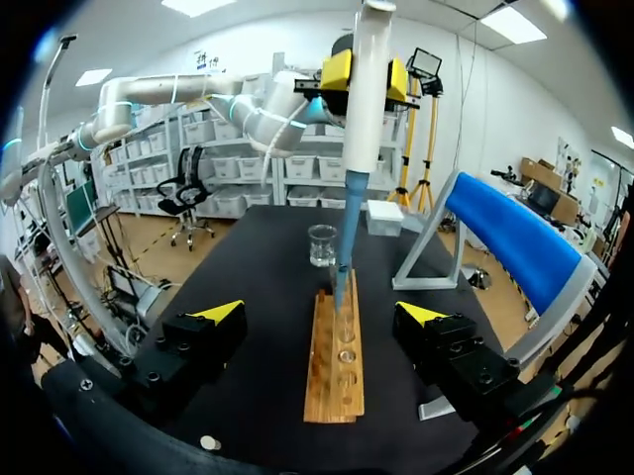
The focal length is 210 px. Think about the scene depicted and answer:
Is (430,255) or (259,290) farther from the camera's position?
(430,255)

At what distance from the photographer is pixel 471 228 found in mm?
244

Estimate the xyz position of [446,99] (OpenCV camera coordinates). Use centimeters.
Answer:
(145.0, -152.8, 174.2)

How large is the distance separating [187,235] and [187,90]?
78.29 inches

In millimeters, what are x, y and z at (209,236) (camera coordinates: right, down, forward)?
(-1194, 52, 2015)

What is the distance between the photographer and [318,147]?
2.129 meters

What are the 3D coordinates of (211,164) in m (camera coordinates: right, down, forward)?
(-1.188, -0.720, 1.965)

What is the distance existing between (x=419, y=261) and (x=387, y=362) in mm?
309

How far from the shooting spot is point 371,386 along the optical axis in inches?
9.35

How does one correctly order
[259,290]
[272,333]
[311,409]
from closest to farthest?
[311,409], [272,333], [259,290]

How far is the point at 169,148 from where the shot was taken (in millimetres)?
1839

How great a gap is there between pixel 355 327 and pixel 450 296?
285mm

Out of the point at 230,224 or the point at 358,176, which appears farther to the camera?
the point at 230,224

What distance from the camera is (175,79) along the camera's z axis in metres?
0.380

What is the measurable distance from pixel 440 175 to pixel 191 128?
286.6 centimetres

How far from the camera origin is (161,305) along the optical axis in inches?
34.11

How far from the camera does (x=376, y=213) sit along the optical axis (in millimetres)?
614

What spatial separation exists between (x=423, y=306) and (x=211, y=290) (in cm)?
45.2

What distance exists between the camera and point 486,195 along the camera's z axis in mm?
216

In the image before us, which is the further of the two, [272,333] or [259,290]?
[259,290]

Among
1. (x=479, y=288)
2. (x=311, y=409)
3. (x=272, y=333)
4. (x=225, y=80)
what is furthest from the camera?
(x=479, y=288)

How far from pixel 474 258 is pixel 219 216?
286.0 centimetres

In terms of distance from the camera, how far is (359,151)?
0.124 metres
